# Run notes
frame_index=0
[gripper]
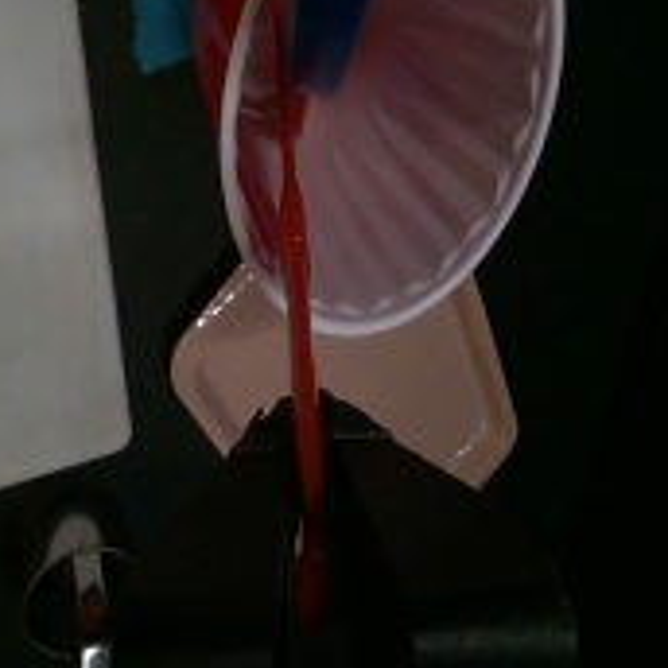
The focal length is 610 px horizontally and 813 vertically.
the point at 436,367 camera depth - 38.8 cm.
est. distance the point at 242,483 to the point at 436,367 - 30.0 cm.
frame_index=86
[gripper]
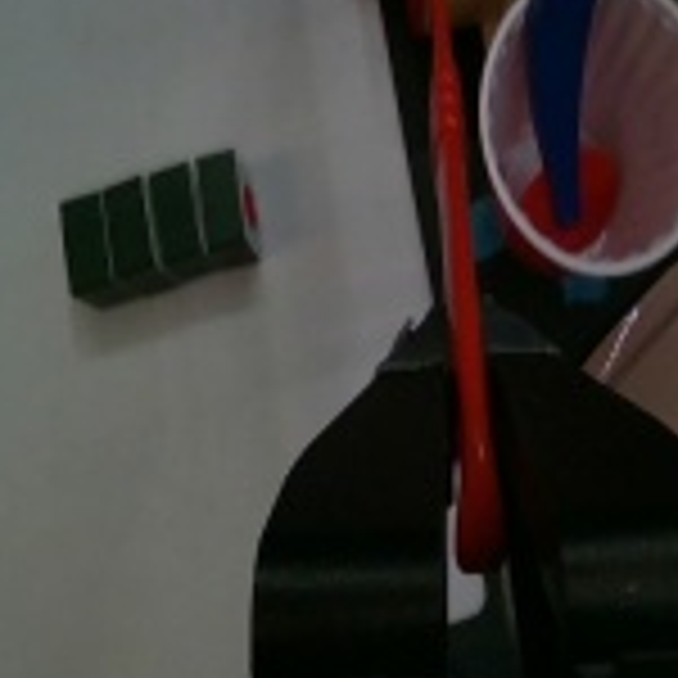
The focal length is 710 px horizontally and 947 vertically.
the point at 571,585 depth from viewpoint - 7.2 cm.
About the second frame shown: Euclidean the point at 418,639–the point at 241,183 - 31.4 cm.
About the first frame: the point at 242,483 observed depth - 9.9 cm.
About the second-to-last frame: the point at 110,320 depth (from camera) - 27.3 cm.
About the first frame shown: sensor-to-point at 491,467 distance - 45.2 cm.
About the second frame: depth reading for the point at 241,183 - 37.0 cm.
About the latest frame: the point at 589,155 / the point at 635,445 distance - 30.0 cm.
